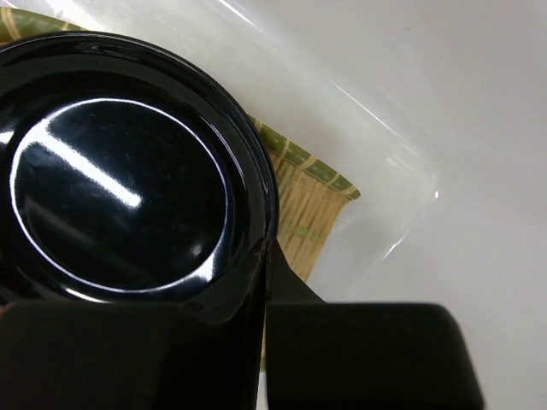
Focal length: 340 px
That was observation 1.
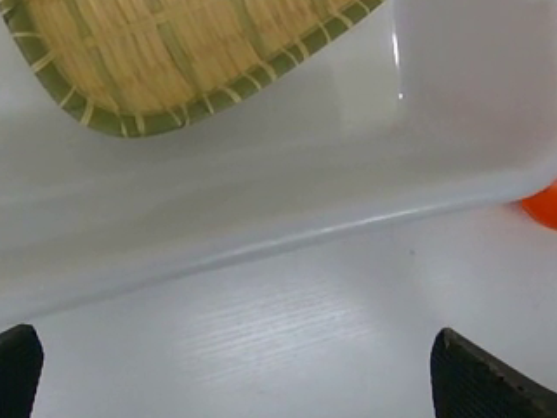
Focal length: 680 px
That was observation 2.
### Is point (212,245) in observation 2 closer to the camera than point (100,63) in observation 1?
No

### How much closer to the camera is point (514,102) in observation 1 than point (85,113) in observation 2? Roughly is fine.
132 millimeters

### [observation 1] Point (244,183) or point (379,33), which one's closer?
Point (244,183)

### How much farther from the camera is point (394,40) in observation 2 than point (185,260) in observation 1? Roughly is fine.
300 millimeters

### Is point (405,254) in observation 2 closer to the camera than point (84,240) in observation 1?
No

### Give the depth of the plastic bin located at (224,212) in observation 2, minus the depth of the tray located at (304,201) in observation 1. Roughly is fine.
150 millimeters

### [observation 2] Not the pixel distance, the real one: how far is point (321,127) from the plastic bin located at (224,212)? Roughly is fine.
About 143 millimeters

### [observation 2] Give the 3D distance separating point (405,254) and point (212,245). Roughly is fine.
About 236 millimeters

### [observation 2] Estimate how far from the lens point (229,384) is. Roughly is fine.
About 450 millimeters

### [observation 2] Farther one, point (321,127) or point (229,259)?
Point (321,127)

